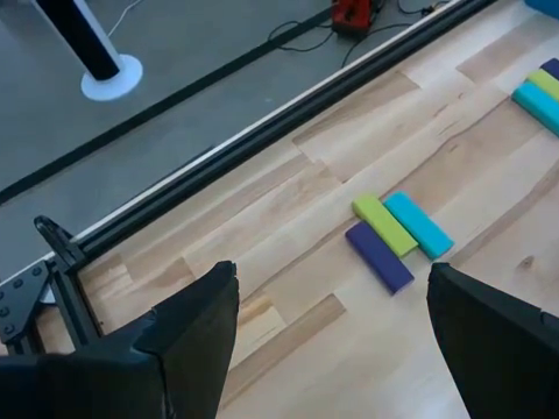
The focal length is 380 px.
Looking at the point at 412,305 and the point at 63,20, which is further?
the point at 63,20

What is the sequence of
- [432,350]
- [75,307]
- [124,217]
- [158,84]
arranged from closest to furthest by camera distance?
[432,350] → [75,307] → [124,217] → [158,84]

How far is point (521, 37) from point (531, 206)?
25.5cm

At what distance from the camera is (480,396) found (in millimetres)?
77

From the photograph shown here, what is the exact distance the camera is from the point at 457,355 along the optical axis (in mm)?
86

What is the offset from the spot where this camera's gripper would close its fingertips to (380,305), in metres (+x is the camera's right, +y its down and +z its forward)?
(0.079, 0.070, 0.240)

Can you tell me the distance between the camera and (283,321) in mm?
356

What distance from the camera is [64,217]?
4.997ft

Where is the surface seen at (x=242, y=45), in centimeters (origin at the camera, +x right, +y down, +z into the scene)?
(-17.4, -78.7, 182.9)

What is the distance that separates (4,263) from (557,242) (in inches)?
68.04

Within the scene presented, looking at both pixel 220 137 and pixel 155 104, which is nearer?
pixel 220 137

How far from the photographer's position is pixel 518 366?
65 mm

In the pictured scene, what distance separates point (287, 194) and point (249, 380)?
192mm

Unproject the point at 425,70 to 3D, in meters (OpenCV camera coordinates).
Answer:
(0.188, -0.179, 0.474)

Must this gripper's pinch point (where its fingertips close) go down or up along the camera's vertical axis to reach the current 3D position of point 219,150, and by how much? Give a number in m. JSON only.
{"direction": "up", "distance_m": 0.089}

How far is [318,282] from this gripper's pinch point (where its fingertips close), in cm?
26.7

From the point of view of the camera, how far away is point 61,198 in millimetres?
1570

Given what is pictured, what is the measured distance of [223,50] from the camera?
183.4cm

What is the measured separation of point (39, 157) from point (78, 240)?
154.7cm

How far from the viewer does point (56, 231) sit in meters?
0.41

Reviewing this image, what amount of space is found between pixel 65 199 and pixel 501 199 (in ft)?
5.28

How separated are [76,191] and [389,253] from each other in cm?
153.5

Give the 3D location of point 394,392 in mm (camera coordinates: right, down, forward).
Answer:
(98, 156, 313)

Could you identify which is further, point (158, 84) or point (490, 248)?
point (158, 84)

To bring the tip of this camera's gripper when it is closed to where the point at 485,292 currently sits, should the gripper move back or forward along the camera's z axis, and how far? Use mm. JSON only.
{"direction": "back", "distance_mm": 28}

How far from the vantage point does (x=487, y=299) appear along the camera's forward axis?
0.08 m

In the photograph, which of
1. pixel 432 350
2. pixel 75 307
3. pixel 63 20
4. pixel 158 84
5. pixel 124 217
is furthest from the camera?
pixel 158 84
